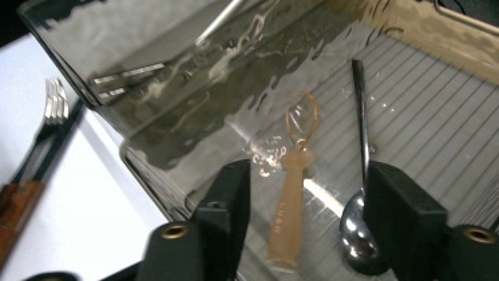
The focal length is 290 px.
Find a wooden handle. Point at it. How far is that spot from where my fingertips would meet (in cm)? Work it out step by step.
Where the fingertips would meet: pixel (302, 177), depth ≈ 11.2 cm
Wooden handle: pixel (284, 244), depth ≈ 18.9 cm
Forward = object depth - fingertip depth = 18.9 - 11.2 = 7.7 cm
Right of the fingertips ≈ -0.6 cm
Down from the fingertips ≈ 4.8 cm
Distance = √(forward² + right² + down²) = √(7.7² + (-0.6)² + 4.8²) = 9.1 cm
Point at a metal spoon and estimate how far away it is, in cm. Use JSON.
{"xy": [361, 254], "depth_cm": 17.1}
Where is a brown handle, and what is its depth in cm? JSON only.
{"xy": [16, 212], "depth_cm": 21.9}
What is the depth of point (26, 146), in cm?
26.4
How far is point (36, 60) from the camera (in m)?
0.33
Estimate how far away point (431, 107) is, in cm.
22.9
